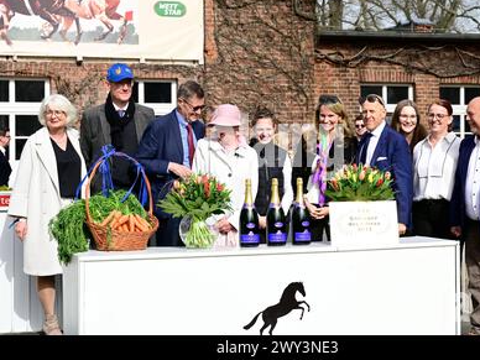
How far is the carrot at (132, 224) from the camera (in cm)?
446.9
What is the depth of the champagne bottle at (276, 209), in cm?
470.7
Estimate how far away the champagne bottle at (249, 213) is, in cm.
467.2
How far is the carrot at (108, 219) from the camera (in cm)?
444.9
